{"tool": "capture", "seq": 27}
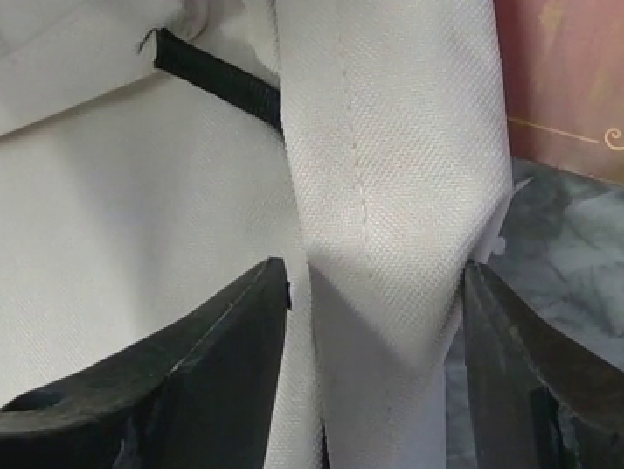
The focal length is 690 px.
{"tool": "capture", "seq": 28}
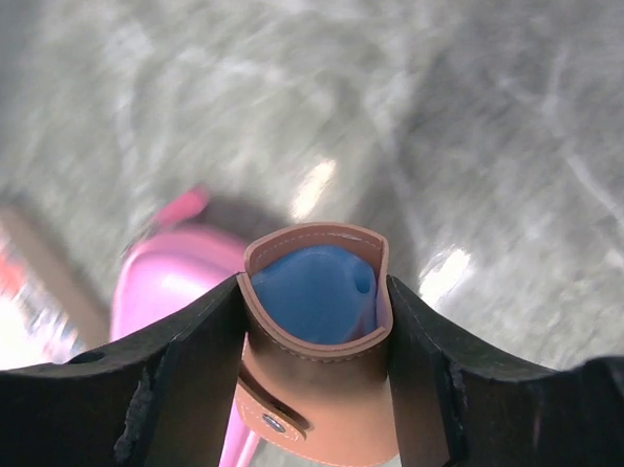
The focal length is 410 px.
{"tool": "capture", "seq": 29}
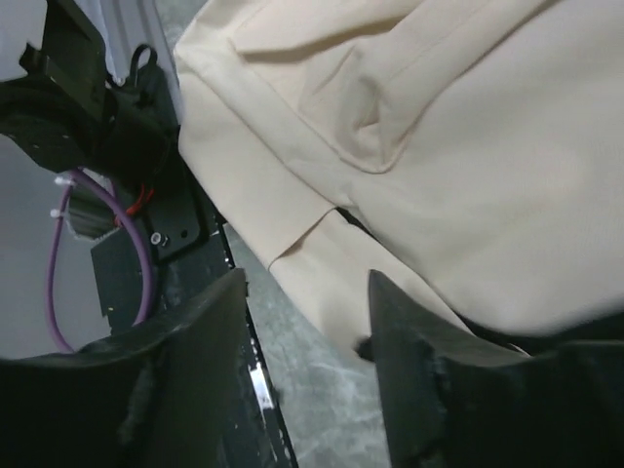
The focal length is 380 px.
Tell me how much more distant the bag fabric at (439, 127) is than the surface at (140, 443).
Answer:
Approx. 14 cm.
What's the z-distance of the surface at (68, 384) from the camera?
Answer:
Approx. 5 cm.
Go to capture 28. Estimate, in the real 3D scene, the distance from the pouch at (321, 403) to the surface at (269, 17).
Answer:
Approx. 17 cm.
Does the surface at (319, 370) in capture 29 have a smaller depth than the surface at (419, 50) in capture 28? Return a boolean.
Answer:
False
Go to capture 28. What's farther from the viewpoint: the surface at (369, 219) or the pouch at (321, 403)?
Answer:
The surface at (369, 219).
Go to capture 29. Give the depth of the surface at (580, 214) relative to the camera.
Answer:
Approx. 17 cm.
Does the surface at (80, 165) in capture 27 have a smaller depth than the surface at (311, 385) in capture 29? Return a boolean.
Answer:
True
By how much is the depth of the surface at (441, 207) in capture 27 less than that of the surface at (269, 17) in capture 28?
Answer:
6 cm.
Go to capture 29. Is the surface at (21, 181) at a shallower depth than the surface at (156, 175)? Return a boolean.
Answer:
False
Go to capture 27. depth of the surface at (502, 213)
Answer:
Approx. 14 cm.
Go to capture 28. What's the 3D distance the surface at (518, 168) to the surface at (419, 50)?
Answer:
Approx. 7 cm.
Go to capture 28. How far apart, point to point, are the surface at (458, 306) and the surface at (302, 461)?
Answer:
Approx. 17 cm.
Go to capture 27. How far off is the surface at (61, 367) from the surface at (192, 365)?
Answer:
Approx. 13 cm.
